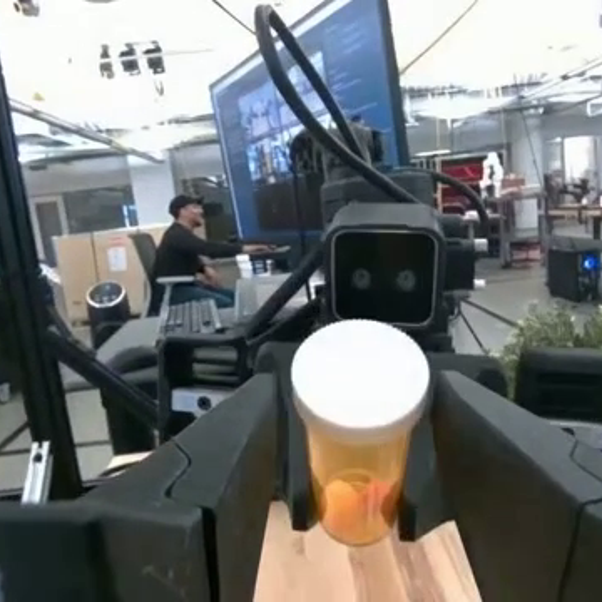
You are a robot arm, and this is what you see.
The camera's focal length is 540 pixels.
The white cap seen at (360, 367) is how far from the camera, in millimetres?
I'd estimate 106 millimetres.
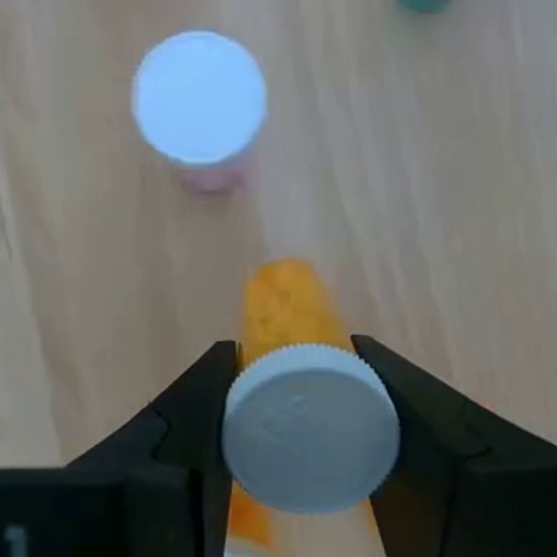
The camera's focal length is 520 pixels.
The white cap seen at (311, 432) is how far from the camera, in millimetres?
I'd estimate 72 millimetres.
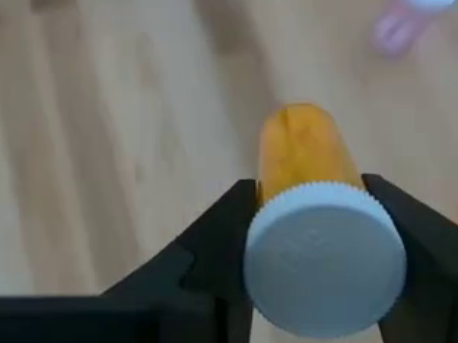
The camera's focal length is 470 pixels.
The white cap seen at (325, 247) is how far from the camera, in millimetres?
I'd estimate 73 millimetres.
